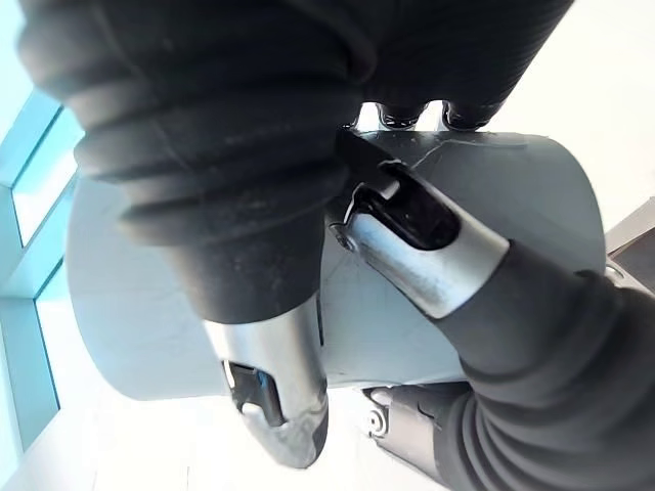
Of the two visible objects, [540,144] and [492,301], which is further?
[540,144]

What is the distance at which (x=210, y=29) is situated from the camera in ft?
0.13

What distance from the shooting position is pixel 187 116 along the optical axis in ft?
0.14

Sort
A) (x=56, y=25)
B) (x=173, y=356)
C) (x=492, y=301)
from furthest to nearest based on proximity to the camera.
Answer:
1. (x=173, y=356)
2. (x=492, y=301)
3. (x=56, y=25)

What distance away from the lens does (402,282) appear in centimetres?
7.1

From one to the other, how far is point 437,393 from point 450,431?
0.058ft

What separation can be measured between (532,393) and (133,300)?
101 mm

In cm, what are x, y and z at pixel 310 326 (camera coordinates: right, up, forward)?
(-0.2, -1.5, 6.9)

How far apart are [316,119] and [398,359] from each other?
0.07 m

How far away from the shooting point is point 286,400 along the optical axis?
0.237 ft

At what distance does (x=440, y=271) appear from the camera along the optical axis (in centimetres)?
6.4

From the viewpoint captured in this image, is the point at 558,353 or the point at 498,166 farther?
the point at 498,166

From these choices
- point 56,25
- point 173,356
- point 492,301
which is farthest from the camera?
point 173,356

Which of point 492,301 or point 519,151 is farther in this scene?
point 519,151

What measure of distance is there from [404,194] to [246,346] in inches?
1.85

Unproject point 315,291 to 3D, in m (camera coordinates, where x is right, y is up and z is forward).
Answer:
(-0.001, -0.007, 0.068)

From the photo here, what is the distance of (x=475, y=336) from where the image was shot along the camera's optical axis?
6.6 cm

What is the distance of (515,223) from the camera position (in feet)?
0.31

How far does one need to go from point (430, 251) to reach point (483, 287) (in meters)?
0.01

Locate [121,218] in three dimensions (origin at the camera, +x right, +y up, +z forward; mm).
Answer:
(-35, 7, 55)

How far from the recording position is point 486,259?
6.1 centimetres

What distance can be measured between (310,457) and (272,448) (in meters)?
0.01

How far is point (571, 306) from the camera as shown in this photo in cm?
6.1
